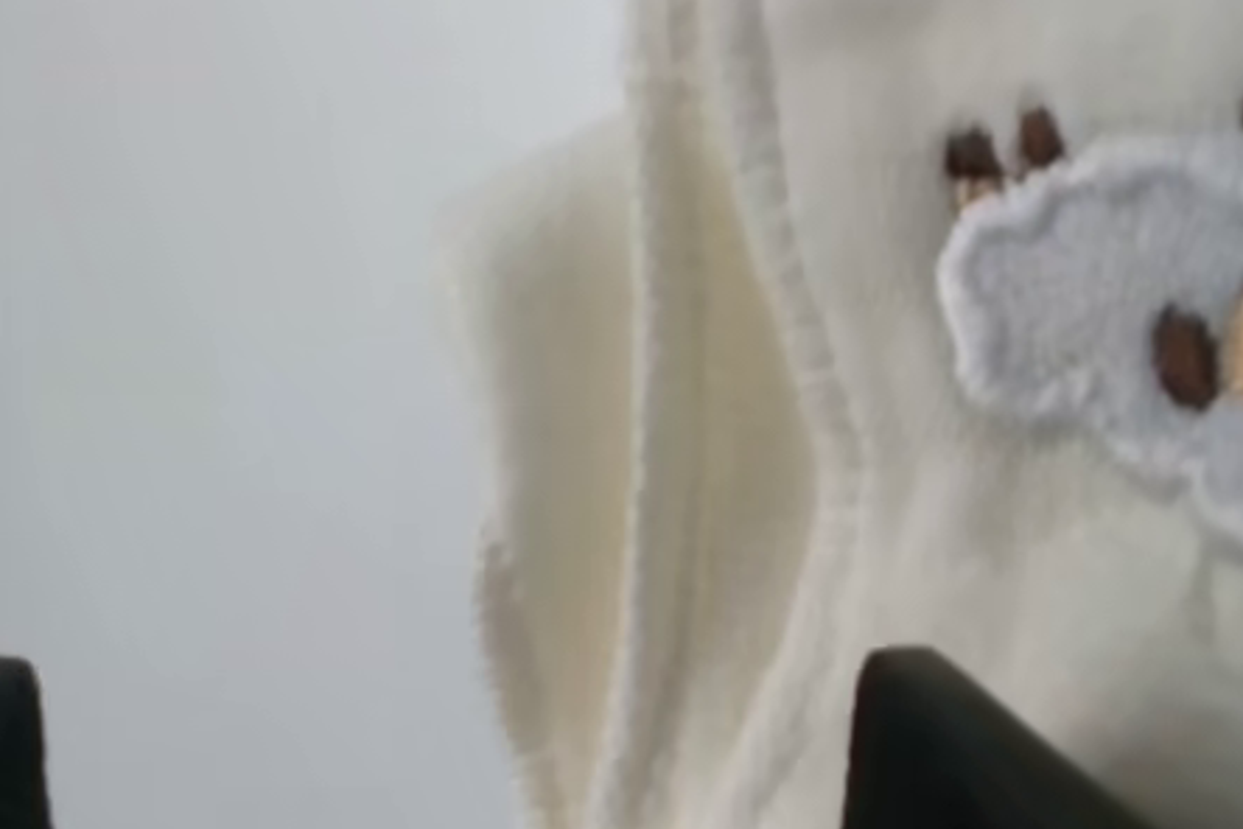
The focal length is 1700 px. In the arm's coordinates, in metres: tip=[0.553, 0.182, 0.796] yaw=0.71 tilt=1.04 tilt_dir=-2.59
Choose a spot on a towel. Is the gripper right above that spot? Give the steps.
Towel: pixel (897, 494)
Going straight down, the gripper lands at: (867, 565)
Offset right in the picture: about 0.002 m
Offset up in the picture: about 0.007 m
Picture right, in the arm's axes = (cos(yaw), sin(yaw)) = (cos(0.71), sin(0.71)) = (0.758, 0.652)
Picture up, in the arm's axes = (-sin(yaw), cos(yaw)) = (-0.652, 0.758)
Move = offset right * picture right + offset up * picture up = 0.002 * (0.758, 0.652) + 0.007 * (-0.652, 0.758) = (-0.003, 0.007) m
Goal = tip + move = (0.553, 0.182) + (-0.003, 0.007) = (0.550, 0.189) m
Length of the move = sqrt((-0.003)^2 + 0.007^2) = 0.008 m
Lined up (within 0.02 m)? 0.008 < 0.02, so yes
